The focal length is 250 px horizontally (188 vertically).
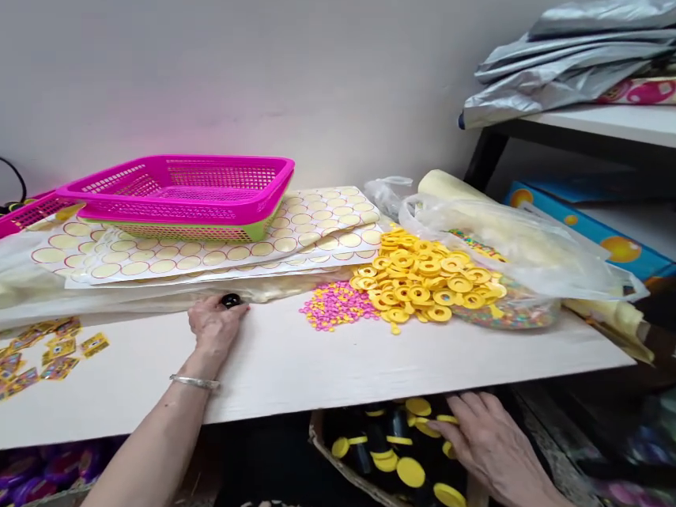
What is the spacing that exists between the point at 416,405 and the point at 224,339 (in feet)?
0.954

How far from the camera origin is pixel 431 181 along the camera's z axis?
0.649 meters

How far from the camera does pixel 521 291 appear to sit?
404 mm

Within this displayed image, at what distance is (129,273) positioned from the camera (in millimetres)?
379

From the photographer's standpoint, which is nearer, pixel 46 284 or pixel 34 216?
pixel 46 284

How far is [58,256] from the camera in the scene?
0.365 meters

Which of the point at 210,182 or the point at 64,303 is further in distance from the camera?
the point at 210,182

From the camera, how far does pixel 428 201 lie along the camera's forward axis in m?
0.528

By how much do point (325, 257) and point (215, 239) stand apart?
210mm

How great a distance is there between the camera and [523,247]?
46.0cm

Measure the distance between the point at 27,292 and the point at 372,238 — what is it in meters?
0.644

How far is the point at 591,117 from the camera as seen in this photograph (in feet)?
1.241

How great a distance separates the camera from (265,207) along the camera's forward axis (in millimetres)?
377

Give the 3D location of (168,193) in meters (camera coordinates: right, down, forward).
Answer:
(-0.397, -0.187, 0.532)

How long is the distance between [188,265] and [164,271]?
0.041m

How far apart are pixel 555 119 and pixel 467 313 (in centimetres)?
39.4

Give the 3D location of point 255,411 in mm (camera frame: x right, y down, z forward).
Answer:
(-104, 259, 314)

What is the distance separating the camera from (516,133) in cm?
52.4

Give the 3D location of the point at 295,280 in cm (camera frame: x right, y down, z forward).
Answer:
(-8.2, 6.6, 46.5)

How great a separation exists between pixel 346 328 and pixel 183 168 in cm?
55.7
